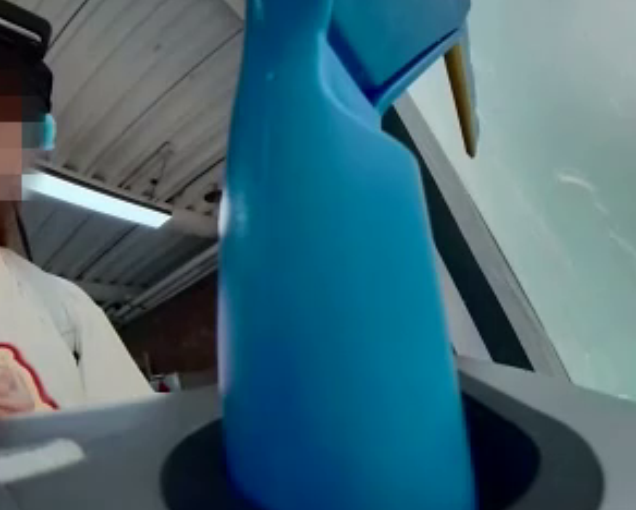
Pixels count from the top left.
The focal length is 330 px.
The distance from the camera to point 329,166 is 6.1 centimetres.
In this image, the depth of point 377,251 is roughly 6.1 centimetres.
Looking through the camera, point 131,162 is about 231.3 centimetres away.
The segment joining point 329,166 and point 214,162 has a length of 279.1 centimetres.
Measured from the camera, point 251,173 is 6.3 centimetres away.
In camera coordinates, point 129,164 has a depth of 232.6 centimetres.
